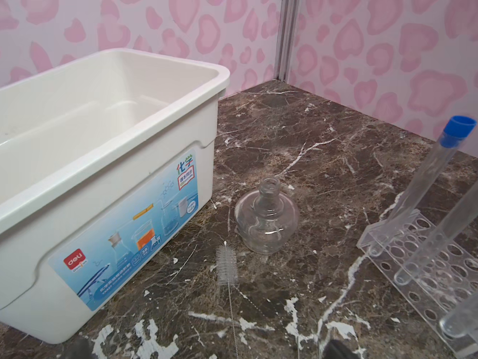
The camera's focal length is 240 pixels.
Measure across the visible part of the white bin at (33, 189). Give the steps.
Physical size ≈ 29.9 cm
Edges: (16, 327), (55, 68)
Size in pixels = sqrt((55 - 16)^2 + (327 - 68)^2) = 262 px
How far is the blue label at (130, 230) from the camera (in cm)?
24.7
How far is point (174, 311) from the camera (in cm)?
27.4
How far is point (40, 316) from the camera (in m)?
0.21
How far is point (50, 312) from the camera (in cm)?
21.6
